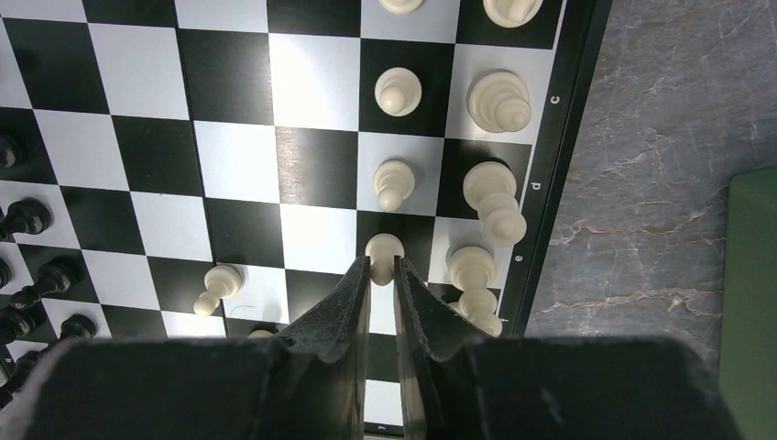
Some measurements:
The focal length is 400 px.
[request] If you index the photo as a matrix with rows counted from the top, does the white pawn at (222, 277) sit in a later row than the cream-white pawn at (392, 178)?
[reply] yes
[request] If someone said the white pawn at (222, 277) is to the right of the cream-white pawn at (392, 178) in this photo, would they be wrong?
[reply] yes
[request] To move the black pawn at (27, 215) off the picture by the shortest route, should it be slid left or right?
[reply] left
[request] If the robot was trying to centre the black pawn at (27, 215), did its aim overshoot to the right?
[reply] yes
